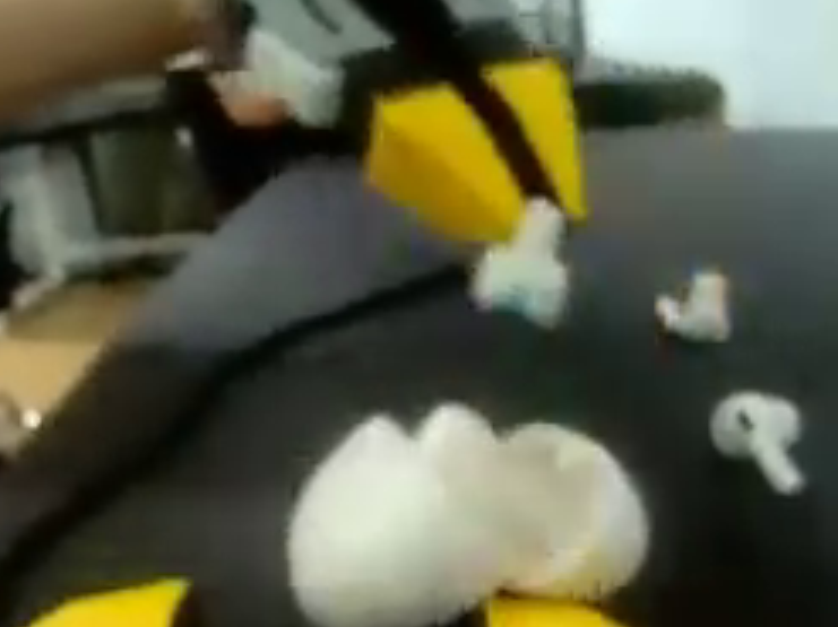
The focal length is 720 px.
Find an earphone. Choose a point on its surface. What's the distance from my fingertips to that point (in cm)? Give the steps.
Where the fingertips would meet: at (391, 559), depth ≈ 12.8 cm
Earphone: at (524, 262), depth ≈ 15.5 cm
Ahead = object depth - fingertip depth = 15.5 - 12.8 = 2.7 cm
Right of the fingertips ≈ 3.1 cm
Down from the fingertips ≈ -5.6 cm
Distance = sqrt(ahead^2 + right^2 + down^2) = sqrt(2.7^2 + 3.1^2 + (-5.6)^2) = 6.9 cm
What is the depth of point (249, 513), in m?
0.16
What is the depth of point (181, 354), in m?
0.26
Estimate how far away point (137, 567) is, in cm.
14.5
